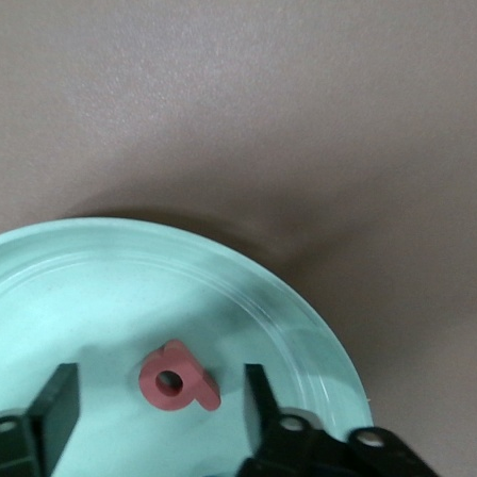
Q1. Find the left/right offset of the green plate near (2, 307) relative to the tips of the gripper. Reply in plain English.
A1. 6.4 cm to the left to line up with the green plate near (2, 307).

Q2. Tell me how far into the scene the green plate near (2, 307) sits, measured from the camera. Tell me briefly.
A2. Depth: 16.6 cm.

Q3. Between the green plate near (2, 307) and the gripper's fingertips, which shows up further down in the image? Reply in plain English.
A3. In the image, the gripper's fingertips appear further down.

